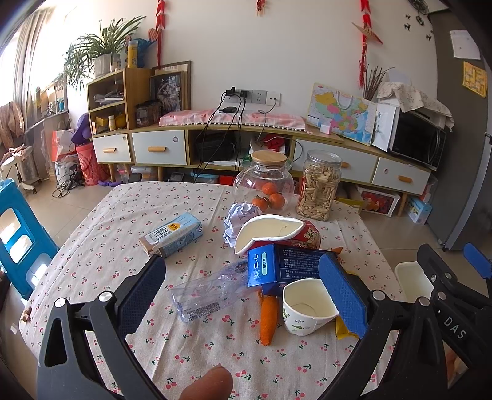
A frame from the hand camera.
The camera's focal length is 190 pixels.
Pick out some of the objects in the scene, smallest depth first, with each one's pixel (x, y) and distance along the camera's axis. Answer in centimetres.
white paper cup: [308, 306], 20.2 cm
blue box: [273, 267], 21.9 cm
orange carrot: [269, 304], 23.6 cm
light blue carton: [164, 240], 30.9 cm
crumpled paper ball: [239, 214], 33.0 cm
glass jar with peanuts: [319, 182], 39.3 cm
glass jar with lid: [267, 184], 42.2 cm
red paper bucket: [93, 172], 115.6 cm

